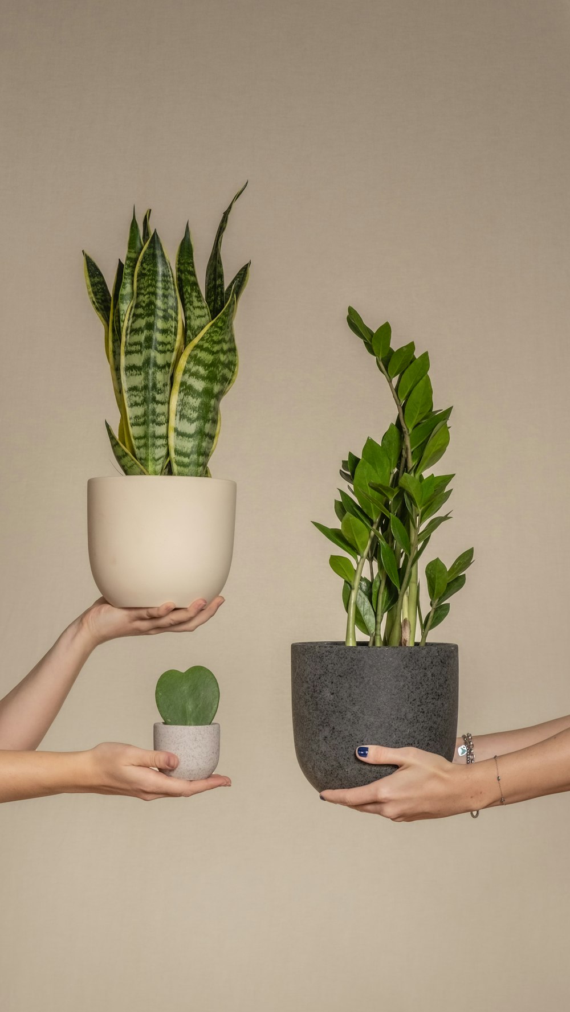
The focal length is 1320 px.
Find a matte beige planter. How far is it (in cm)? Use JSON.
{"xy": [160, 537], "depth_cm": 160.7}
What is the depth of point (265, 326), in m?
2.46
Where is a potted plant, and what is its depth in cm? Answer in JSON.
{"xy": [385, 590], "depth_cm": 167.4}
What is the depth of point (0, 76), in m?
2.47
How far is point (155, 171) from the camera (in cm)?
247.2
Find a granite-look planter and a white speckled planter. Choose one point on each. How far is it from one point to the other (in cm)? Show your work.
Granite-look planter: pixel (370, 705), depth ≈ 157.4 cm
White speckled planter: pixel (190, 748), depth ≈ 166.7 cm
Gap across the image ≈ 23.1 cm
Depth gap = 166.7 - 157.4 = 9.3 cm
Total distance = √(gap across the image² + depth gap²) = √(23.1² + 9.3²) = 24.9 cm
